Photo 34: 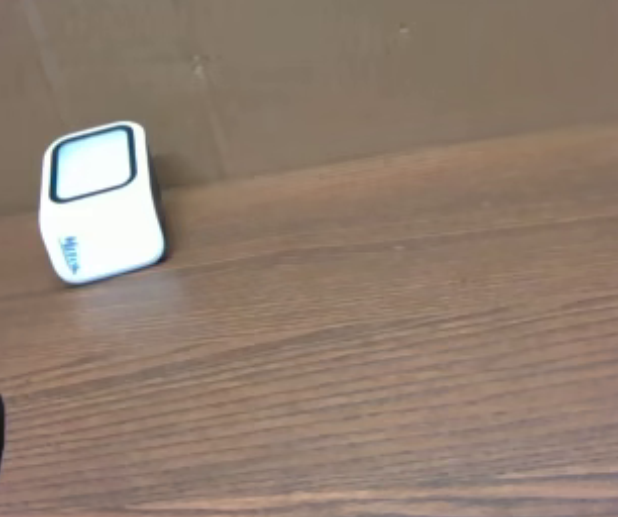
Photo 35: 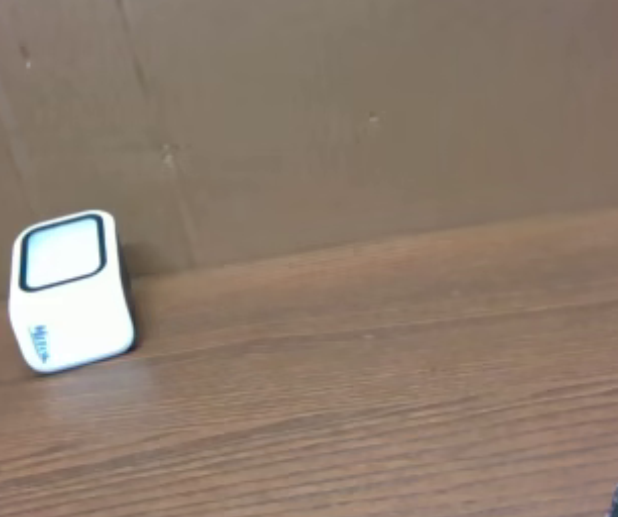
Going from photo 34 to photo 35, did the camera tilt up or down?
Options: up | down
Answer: up
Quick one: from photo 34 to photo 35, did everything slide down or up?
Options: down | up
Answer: down
